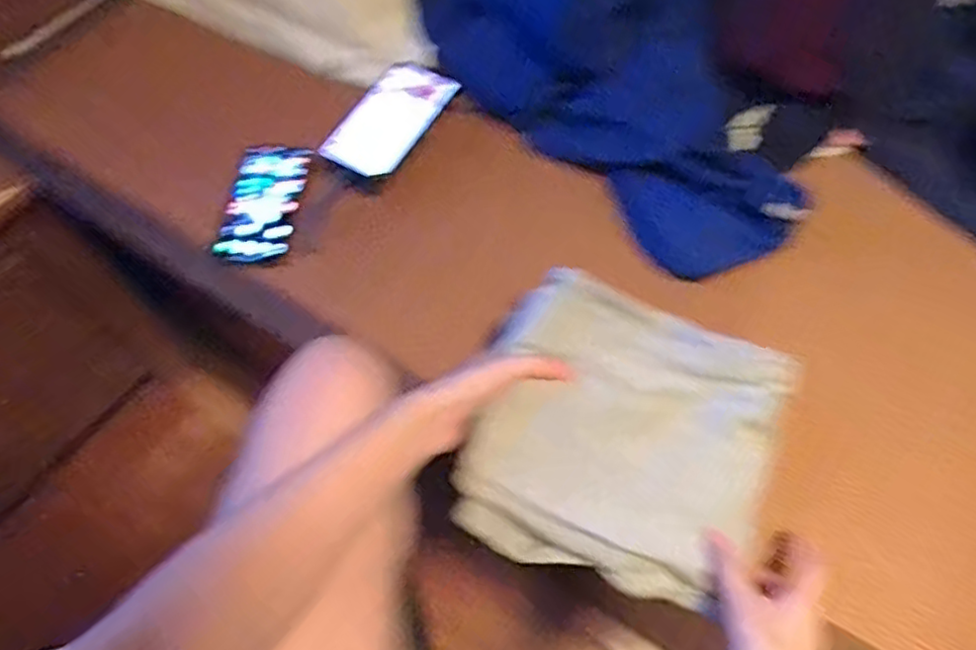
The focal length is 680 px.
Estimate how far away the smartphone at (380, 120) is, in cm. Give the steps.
Opposite edges: (429, 69), (347, 170)
Physical size parallel to the image plane ≈ 14.5 cm
Apparent size = √((429 − 347)² + (170 − 69)²) = 130 px
Distance = focal length × physical size ÷ apparent size = 680 × 14.5 ÷ 130 = 75.8 cm
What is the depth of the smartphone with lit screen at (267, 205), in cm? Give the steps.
Opposite edges: (283, 146), (243, 265)
Physical size parallel to the image plane ≈ 13.7 cm
Apparent size = √((283 − 243)² + (265 − 146)²) = 126 px
Distance = focal length × physical size ÷ apparent size = 680 × 13.7 ÷ 126 = 73.9 cm
